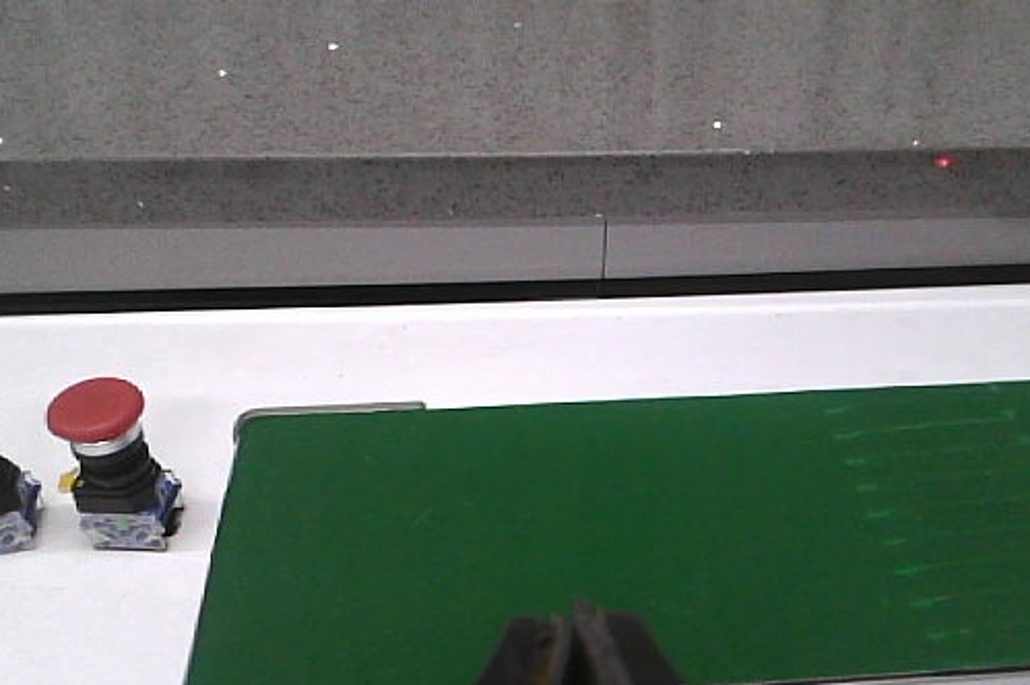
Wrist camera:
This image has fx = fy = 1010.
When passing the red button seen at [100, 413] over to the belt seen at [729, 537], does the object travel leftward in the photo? no
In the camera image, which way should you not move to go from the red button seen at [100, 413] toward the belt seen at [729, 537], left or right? left
